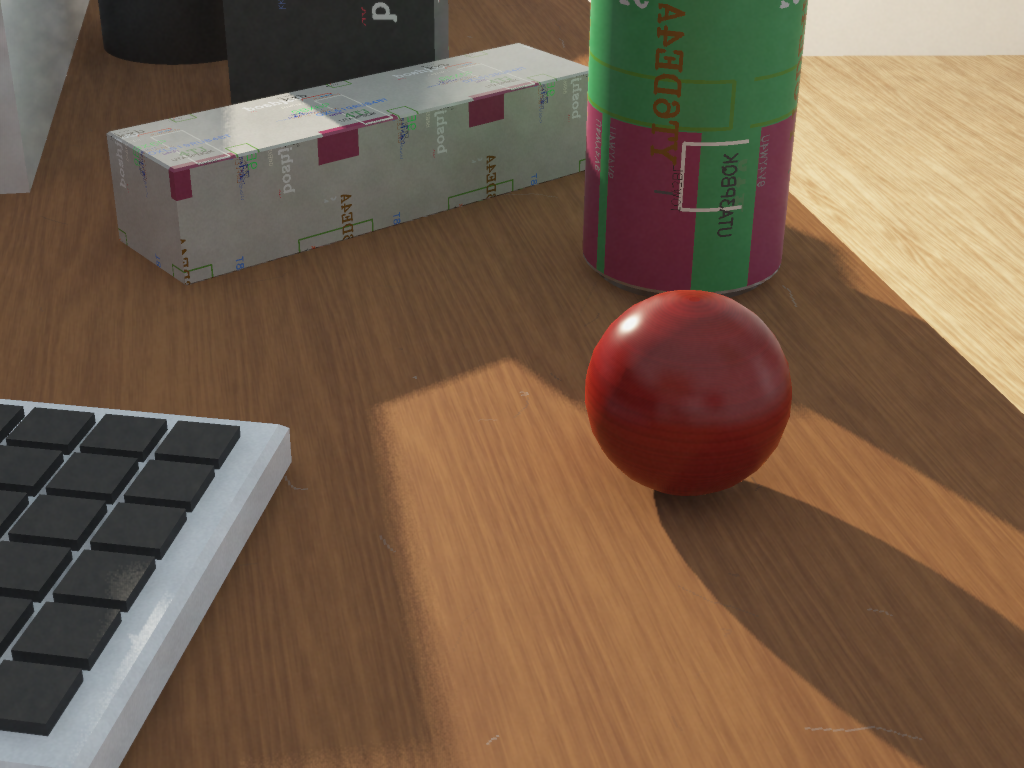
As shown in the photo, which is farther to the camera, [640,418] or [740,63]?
[740,63]

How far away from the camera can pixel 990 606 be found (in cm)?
33.7

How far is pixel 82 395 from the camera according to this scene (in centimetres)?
41.9

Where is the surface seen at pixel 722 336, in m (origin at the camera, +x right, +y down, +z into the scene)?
(0.049, -0.011, 0.349)

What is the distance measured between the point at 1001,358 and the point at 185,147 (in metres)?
1.907

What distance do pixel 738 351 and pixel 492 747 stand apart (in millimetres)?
111

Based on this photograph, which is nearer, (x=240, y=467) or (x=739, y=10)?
(x=240, y=467)

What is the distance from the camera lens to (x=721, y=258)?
466 millimetres

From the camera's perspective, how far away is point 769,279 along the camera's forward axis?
49.2 centimetres

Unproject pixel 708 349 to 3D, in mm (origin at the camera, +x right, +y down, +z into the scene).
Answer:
(46, -8, 347)

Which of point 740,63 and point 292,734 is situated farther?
point 740,63

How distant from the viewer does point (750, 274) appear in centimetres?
47.4

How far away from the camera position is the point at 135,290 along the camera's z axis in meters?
0.481

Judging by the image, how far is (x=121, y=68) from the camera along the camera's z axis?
695 mm

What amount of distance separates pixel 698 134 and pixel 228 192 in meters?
0.151

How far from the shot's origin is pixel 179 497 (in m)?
0.342

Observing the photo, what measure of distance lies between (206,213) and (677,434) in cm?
20.0

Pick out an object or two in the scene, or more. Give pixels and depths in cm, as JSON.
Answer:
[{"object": "ball", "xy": [688, 392], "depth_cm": 34.5}]
